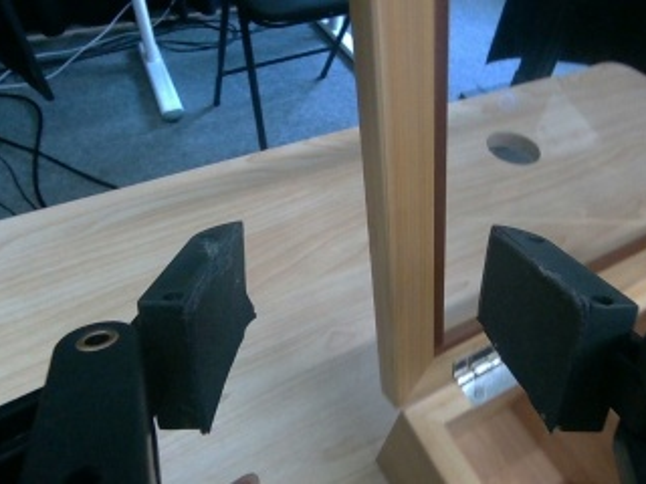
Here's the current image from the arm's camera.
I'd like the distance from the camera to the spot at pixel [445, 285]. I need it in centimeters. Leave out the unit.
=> 16.0
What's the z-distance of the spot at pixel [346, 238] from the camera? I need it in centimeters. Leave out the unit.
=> 32.6
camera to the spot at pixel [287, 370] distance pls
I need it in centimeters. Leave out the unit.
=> 25.8
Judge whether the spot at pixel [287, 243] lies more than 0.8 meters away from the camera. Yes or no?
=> no
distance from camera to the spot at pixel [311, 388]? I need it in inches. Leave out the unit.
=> 9.9
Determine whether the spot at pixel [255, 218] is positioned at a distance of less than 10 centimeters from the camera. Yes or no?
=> no
